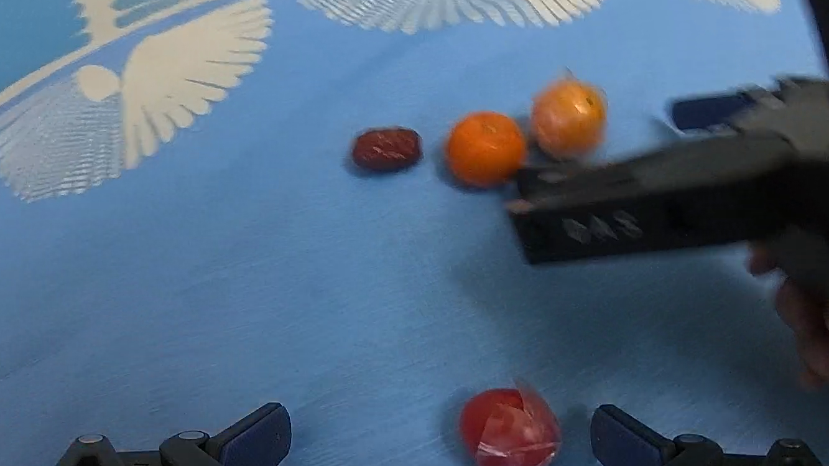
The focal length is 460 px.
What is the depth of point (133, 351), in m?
0.17
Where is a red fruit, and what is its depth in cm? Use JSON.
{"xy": [509, 436], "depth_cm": 13.2}
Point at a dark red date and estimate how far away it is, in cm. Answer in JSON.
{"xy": [387, 149], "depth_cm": 20.5}
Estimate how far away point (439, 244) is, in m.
0.19
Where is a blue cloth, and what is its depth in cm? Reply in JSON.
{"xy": [209, 285], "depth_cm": 18.7}
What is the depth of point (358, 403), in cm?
16.0
